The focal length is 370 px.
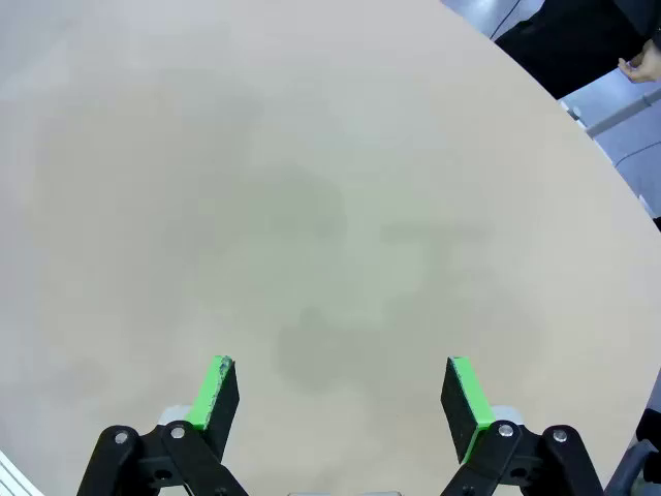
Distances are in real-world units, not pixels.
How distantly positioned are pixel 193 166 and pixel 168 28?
0.465 feet

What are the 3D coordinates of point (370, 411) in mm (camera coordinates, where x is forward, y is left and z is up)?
(249, -27, -111)

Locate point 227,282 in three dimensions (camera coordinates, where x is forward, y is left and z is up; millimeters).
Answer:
(246, 70, -19)

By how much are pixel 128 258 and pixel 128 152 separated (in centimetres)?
8.1

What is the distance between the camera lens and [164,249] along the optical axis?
0.241 metres

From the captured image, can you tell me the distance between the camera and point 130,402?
0.222 m

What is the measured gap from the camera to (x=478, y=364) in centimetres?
26.7

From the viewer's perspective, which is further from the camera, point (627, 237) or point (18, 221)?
point (627, 237)

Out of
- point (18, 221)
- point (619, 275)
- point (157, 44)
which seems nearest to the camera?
point (18, 221)

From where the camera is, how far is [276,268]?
25.3cm

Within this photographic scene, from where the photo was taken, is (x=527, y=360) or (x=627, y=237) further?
(x=627, y=237)

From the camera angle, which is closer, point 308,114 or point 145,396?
point 145,396

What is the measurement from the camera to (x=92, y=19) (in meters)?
0.253

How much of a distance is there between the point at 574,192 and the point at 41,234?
0.468m

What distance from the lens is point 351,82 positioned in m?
0.282

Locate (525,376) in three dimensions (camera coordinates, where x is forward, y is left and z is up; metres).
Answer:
(0.273, -0.161, -0.102)

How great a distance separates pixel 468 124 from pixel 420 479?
0.294 meters

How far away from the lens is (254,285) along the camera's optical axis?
0.249 m

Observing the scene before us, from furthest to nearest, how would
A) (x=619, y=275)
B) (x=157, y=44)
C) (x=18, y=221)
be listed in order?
(x=619, y=275) → (x=157, y=44) → (x=18, y=221)

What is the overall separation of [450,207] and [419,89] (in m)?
0.106

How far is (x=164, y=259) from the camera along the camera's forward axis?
0.240 meters

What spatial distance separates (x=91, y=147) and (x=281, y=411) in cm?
24.4

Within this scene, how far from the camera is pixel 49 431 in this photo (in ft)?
0.671
